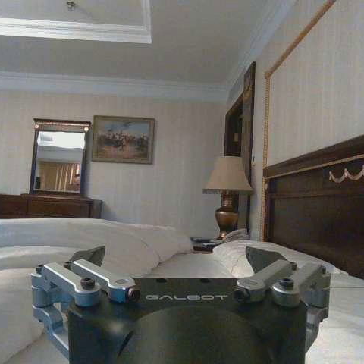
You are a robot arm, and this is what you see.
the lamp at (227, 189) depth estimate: 2.4 meters
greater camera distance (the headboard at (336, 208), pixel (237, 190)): pixel (237, 190)
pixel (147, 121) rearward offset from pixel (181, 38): 1.0 meters
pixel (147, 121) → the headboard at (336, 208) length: 2.9 meters
